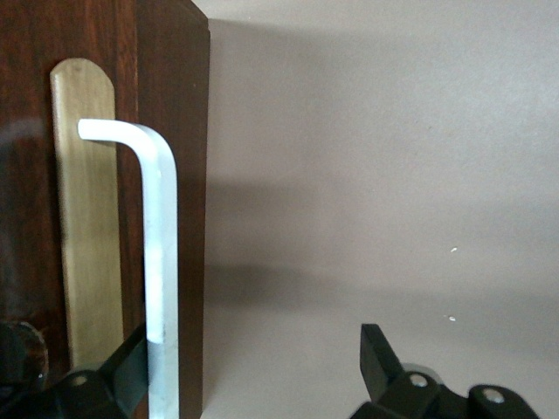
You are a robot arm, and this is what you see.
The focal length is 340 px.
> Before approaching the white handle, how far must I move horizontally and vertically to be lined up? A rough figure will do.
4 centimeters to the left, 9 centimeters up
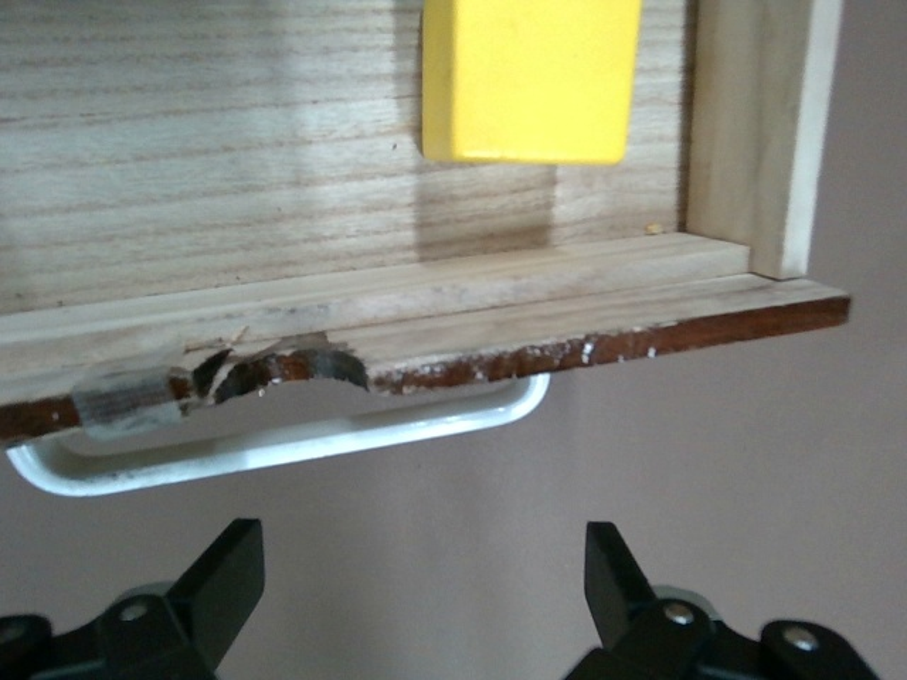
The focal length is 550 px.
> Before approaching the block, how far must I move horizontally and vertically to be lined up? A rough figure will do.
3 centimeters to the right, 13 centimeters up
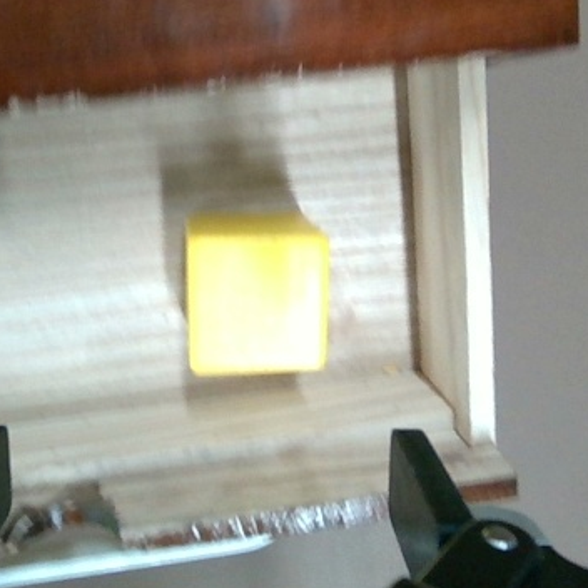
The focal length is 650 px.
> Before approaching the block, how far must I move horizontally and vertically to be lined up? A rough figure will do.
2 centimeters to the right, 4 centimeters up
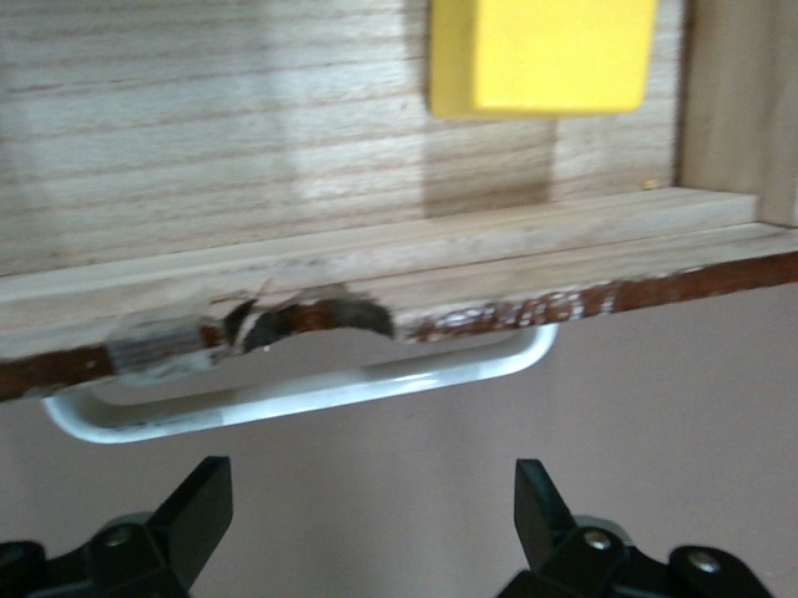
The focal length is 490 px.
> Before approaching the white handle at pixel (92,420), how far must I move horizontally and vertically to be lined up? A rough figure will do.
9 centimeters to the left, 3 centimeters up
